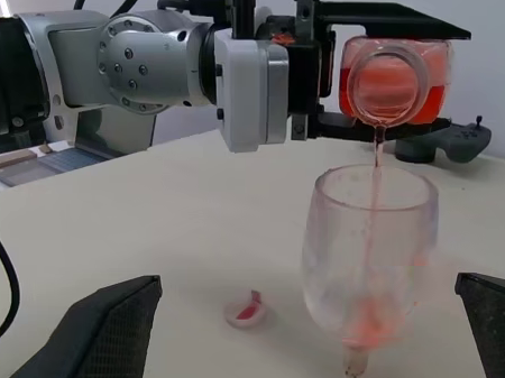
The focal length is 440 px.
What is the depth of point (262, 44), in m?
0.210
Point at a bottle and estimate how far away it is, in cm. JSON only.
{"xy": [394, 79], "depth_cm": 21.9}
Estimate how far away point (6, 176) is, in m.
1.029
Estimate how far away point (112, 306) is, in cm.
7.7
